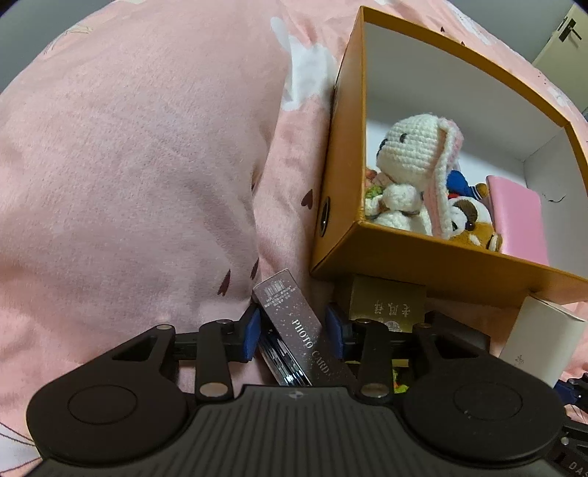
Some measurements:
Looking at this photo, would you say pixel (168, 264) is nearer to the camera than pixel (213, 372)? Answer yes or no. no
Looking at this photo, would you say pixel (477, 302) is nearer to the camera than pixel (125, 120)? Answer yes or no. no
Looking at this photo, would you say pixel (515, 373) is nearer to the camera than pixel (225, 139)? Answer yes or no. yes
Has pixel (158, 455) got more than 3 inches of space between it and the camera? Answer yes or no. no
